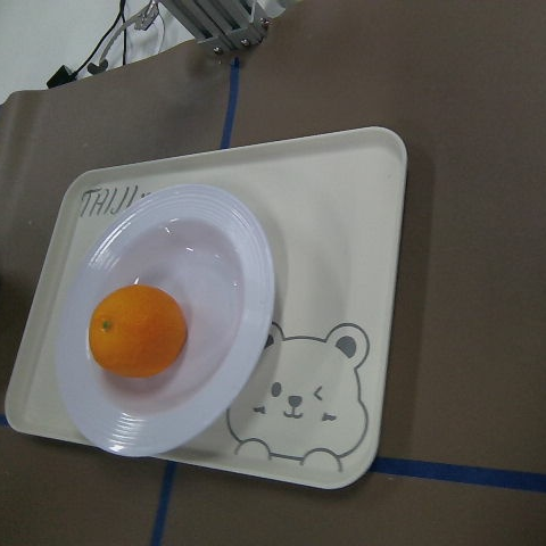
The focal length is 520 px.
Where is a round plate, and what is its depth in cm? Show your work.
Position in the image: (189, 241)
Edge pixels: (109, 451), (222, 190)
Size in pixels = √((222 - 109)² + (451 - 190)²) = 284 px
Actual size ≈ 23.1 cm
Depth = focal length · actual size / size in pixels = 520 · 23.1 / 284 = 42.3 cm
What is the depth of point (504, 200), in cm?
35.9
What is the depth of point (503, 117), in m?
0.378
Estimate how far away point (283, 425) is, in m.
0.375
